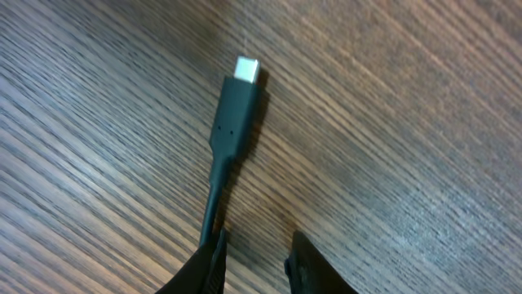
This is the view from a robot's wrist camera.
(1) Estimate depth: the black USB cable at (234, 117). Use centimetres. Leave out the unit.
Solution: 8.0
